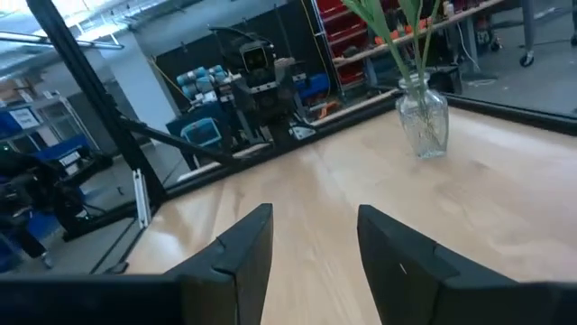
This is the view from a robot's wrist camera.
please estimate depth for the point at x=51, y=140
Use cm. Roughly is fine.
389

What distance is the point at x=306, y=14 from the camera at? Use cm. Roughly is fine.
445

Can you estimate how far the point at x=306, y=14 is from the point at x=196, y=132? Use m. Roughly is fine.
2.87

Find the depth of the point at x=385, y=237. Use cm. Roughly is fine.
8

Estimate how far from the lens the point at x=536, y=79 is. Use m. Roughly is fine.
2.63

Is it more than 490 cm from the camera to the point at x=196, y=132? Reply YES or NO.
NO

